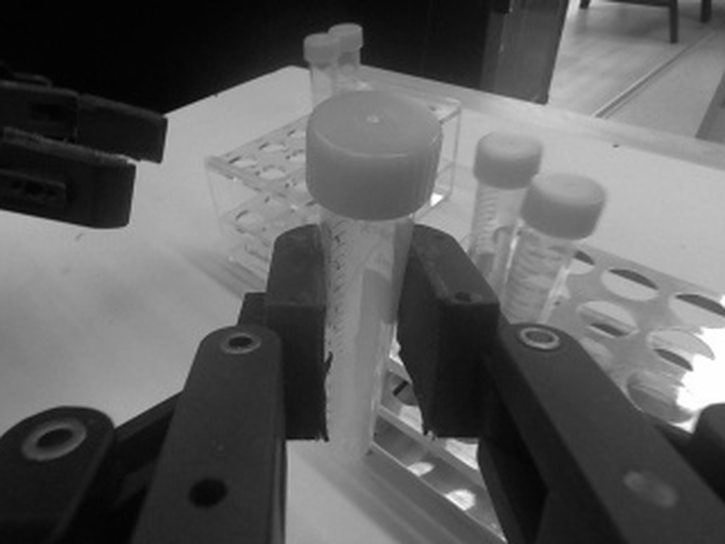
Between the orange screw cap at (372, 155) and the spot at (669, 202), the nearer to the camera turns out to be the orange screw cap at (372, 155).
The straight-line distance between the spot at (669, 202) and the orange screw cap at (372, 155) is 14.9 inches.
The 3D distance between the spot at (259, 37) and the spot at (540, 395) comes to 42.3 inches.
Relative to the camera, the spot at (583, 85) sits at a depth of 97.3 inches.
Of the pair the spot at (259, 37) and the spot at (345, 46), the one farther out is the spot at (259, 37).
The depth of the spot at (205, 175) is 16.3 inches.
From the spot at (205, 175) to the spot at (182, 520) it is 15.9 inches.
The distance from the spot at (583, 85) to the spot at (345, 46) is 100.4 inches.
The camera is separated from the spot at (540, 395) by 2.5 inches.
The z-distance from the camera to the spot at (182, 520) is 1.7 inches.
